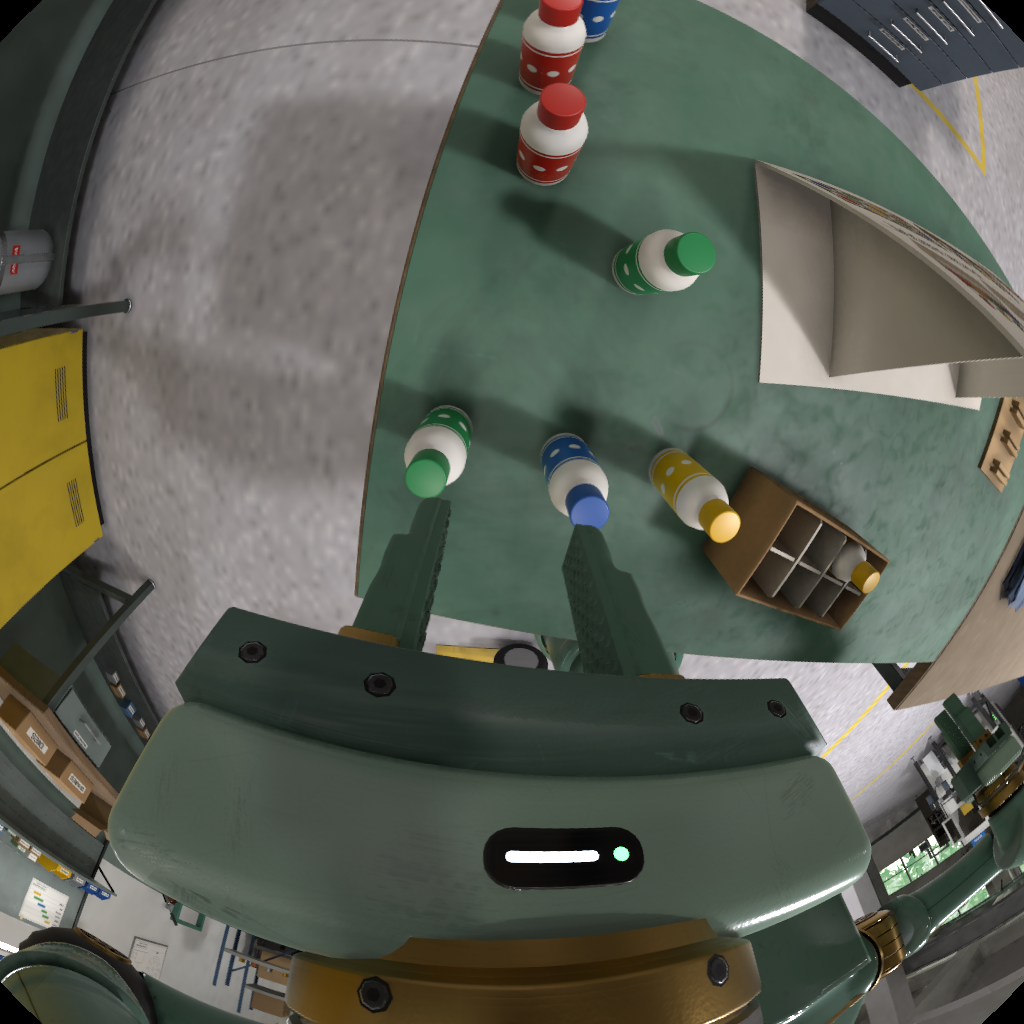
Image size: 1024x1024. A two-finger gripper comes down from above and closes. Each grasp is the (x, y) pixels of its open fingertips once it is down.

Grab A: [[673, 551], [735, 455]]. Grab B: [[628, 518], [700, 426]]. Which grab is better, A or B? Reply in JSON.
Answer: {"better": "A", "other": "misses"}

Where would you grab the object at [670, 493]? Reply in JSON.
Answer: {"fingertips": [[677, 535], [729, 471]]}

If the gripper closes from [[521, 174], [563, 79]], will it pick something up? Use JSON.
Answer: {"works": true}

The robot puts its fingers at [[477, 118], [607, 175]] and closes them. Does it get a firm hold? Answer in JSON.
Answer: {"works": false, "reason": "slips"}

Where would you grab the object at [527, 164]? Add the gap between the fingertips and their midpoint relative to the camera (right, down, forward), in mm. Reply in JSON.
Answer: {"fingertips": [[515, 78], [593, 178]], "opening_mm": 80, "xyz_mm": [23, -212, 159]}

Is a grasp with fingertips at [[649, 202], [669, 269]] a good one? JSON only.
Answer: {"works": false, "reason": "finger_hits_object"}

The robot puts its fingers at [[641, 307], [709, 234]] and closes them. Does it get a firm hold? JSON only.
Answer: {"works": true}

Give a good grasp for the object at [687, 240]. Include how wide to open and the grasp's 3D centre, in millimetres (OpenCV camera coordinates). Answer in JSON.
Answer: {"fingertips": [[648, 215], [684, 307]], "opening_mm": 58, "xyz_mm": [88, -141, 196]}

